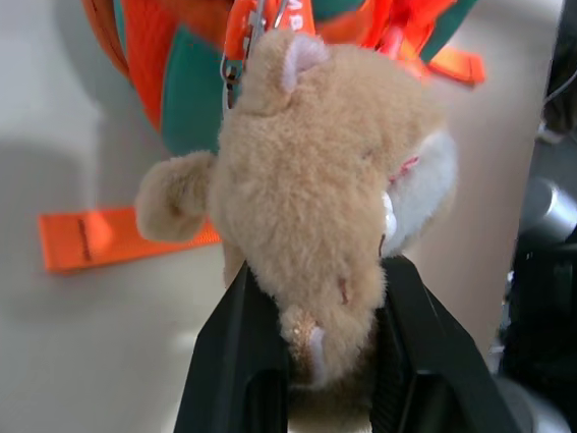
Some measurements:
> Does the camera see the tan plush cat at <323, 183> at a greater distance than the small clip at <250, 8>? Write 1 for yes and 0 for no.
0
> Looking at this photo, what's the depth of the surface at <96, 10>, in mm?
157
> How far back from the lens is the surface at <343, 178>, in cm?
6.7
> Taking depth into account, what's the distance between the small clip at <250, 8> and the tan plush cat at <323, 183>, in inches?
2.1
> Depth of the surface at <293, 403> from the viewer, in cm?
6.7
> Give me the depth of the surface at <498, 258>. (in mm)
208
